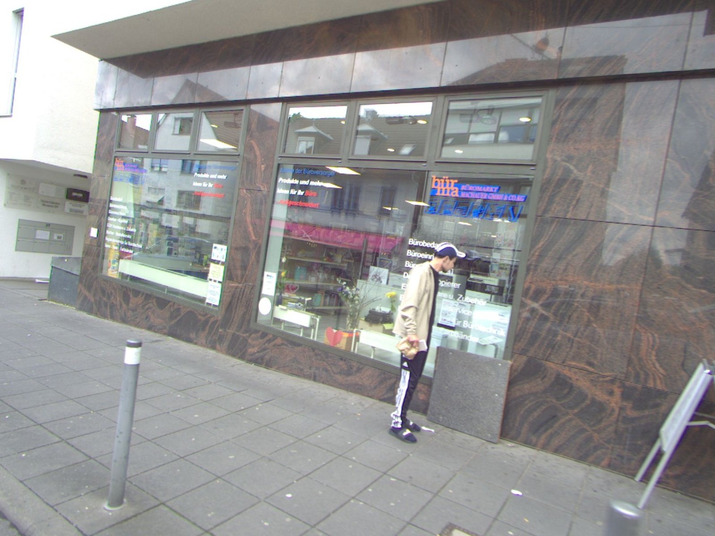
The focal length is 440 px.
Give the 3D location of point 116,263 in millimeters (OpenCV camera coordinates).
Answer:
(-4228, -67, 7917)

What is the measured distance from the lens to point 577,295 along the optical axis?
3630 mm

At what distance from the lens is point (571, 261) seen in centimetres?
369

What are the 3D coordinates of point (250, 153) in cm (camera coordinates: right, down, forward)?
(-143, -146, 598)

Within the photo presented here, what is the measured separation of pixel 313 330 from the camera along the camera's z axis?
5372 millimetres

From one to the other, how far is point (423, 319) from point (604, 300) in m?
1.49

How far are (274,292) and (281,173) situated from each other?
4.91ft

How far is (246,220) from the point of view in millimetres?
5898

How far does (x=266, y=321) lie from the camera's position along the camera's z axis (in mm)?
5962

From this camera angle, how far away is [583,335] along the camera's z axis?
3.62 m

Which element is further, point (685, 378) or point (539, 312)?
point (539, 312)

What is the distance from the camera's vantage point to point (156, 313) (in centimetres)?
691

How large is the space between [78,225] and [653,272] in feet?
46.3

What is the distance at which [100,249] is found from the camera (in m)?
7.95

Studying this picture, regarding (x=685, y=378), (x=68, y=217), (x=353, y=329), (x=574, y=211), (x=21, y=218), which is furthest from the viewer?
(x=68, y=217)

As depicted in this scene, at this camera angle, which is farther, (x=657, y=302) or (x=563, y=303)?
(x=563, y=303)

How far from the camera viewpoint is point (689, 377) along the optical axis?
10.5 ft

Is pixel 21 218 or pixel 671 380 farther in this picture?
pixel 21 218

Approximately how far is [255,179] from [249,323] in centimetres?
183

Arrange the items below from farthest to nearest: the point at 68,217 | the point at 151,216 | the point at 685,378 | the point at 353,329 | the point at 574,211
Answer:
the point at 68,217, the point at 151,216, the point at 353,329, the point at 574,211, the point at 685,378

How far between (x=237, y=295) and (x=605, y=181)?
4.44m

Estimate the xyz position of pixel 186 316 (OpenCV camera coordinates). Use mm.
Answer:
(-2482, 672, 6487)

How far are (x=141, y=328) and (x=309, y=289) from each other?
2708mm
